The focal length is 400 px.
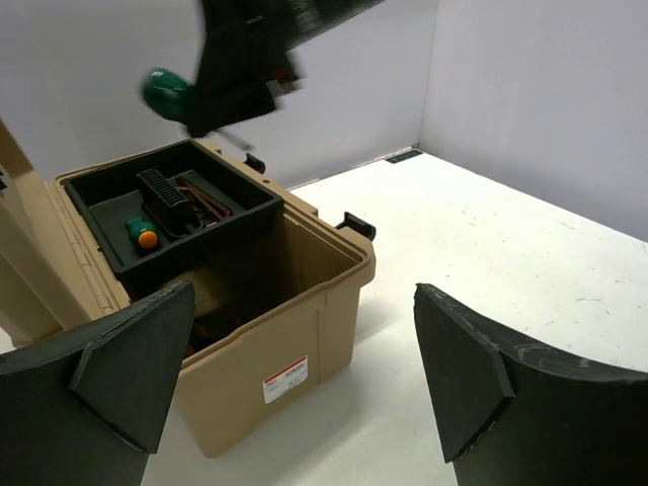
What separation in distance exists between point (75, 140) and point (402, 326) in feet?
1.927

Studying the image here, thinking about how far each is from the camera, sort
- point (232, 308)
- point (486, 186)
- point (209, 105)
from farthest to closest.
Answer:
point (486, 186)
point (232, 308)
point (209, 105)

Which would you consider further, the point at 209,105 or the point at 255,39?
the point at 209,105

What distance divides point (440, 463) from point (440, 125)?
865 mm

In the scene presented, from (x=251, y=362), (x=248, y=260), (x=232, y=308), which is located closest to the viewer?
(x=251, y=362)

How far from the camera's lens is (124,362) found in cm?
9.8

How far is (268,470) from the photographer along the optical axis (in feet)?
1.301

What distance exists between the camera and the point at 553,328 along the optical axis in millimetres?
534

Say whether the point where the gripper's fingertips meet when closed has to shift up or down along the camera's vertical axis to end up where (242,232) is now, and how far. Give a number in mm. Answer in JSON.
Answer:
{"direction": "up", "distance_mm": 34}

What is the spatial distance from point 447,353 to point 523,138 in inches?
35.70

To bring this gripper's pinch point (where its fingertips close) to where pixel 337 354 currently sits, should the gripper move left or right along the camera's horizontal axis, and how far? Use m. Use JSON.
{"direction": "right", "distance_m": 0.030}

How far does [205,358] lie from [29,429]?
0.834ft

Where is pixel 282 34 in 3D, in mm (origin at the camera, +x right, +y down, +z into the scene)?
(-22, -140, 261)

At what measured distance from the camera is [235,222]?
451 mm

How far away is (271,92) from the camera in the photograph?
0.293 meters

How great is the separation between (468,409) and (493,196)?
0.816 m

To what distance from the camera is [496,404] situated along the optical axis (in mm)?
82

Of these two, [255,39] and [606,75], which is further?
[606,75]

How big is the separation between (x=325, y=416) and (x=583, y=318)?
0.386m

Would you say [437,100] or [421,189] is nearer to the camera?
[421,189]

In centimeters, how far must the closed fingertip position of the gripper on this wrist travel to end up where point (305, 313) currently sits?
20.6

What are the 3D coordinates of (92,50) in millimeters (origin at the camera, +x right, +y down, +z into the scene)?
(-336, -296, 591)

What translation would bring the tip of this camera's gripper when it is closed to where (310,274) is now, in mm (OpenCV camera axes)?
(-2, 17, 334)

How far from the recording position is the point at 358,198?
840mm

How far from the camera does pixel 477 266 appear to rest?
64.4 centimetres

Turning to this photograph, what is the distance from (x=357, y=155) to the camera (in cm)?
101.0

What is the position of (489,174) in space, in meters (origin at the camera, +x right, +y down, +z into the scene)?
(0.425, -0.177, 0.970)
